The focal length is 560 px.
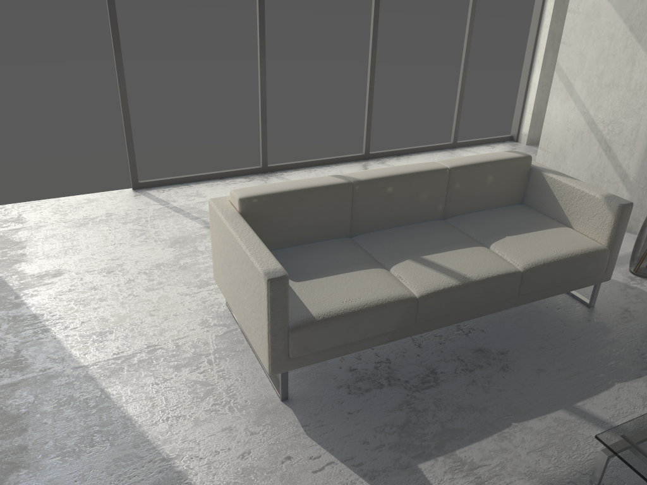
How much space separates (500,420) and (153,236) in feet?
7.66

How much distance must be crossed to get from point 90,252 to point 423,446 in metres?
2.26

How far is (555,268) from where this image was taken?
2.62m

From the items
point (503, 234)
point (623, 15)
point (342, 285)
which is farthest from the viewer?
point (623, 15)

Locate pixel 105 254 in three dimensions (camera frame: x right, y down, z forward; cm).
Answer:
(-128, 7, 331)

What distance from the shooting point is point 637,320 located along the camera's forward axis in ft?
9.37

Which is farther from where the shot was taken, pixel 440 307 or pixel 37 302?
pixel 37 302

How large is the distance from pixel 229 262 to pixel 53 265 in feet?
4.41

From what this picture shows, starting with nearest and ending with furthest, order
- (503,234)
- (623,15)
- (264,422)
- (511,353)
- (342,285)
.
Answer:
(264,422) → (342,285) → (511,353) → (503,234) → (623,15)

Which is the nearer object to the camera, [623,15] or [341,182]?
[341,182]

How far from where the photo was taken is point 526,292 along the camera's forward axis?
2608mm

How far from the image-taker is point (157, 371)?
2.41 meters

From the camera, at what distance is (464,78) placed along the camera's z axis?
16.7 ft

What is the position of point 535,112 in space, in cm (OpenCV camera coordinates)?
(204, -125, 540)

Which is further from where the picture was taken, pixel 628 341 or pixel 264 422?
pixel 628 341

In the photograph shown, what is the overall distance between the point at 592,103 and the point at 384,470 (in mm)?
3096

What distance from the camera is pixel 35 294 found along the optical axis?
2.91 metres

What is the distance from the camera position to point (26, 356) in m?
2.47

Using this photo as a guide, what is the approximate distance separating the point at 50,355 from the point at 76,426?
49cm

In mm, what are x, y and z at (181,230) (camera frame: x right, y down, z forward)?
(-922, -80, 3628)

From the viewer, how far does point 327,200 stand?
2.64 meters

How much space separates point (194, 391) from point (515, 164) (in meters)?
2.05

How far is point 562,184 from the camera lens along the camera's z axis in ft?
9.73
